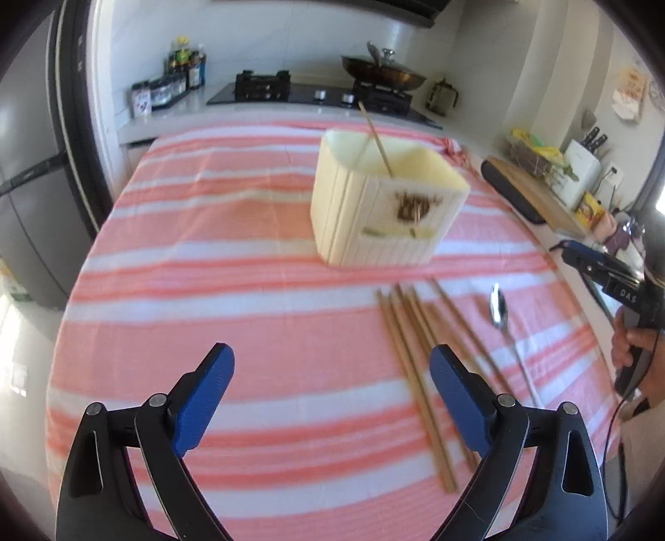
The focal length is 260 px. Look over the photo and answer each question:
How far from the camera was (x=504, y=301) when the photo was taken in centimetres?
30.1

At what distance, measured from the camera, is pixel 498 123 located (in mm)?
709

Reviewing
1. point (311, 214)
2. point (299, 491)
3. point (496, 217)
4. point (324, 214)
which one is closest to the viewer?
point (299, 491)

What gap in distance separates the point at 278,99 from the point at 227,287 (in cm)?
63.8

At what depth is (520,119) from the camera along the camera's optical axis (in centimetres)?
66.2

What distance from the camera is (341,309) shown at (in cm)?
26.8

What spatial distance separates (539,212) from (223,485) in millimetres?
723

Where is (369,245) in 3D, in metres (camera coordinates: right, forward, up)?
(0.044, 0.283, 0.033)

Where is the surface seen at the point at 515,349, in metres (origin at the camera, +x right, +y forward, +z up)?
(0.250, 0.269, -0.099)

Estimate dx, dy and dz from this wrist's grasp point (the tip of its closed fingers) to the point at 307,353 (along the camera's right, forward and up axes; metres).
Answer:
(-0.020, 0.100, -0.038)

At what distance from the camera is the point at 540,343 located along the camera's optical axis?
28.1cm

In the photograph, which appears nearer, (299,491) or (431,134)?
(299,491)

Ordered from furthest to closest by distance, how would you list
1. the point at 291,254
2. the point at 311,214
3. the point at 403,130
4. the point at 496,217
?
the point at 403,130, the point at 496,217, the point at 311,214, the point at 291,254

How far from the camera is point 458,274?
33.7cm

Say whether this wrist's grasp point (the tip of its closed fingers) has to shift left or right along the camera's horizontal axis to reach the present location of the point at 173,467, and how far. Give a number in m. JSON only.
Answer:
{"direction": "left", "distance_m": 0.038}

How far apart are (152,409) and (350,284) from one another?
9.75 inches

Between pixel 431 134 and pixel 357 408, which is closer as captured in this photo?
pixel 357 408

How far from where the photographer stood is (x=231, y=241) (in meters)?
0.30

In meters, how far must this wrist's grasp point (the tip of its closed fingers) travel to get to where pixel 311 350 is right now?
0.11

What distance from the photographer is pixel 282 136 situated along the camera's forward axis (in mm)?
524

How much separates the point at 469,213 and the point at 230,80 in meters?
1.09

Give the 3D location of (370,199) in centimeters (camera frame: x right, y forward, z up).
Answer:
(3.8, 23.2, 7.2)

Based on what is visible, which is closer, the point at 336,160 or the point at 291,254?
the point at 336,160

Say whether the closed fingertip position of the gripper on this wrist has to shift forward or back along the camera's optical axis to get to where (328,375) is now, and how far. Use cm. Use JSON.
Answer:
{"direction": "forward", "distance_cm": 9.0}

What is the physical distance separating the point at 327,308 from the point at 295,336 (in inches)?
1.89

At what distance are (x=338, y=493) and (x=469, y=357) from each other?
0.20m

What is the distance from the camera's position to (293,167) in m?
0.44
